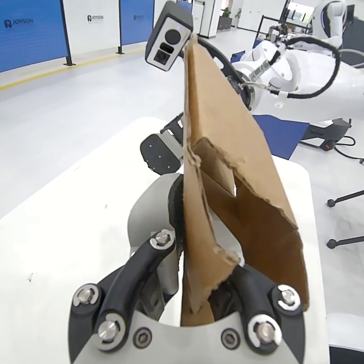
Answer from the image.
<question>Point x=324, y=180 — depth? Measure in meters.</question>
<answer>Approx. 1.81 m</answer>
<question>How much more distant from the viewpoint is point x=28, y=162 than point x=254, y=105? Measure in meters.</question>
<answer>Approx. 1.16 m</answer>
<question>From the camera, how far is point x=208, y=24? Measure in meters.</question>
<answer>Approx. 5.45 m</answer>
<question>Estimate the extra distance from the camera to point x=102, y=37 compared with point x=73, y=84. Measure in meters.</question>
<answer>Approx. 0.93 m</answer>
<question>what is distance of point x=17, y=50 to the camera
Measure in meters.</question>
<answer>Approx. 2.45 m</answer>
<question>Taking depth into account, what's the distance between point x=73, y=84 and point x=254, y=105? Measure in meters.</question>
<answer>Approx. 2.97 m</answer>
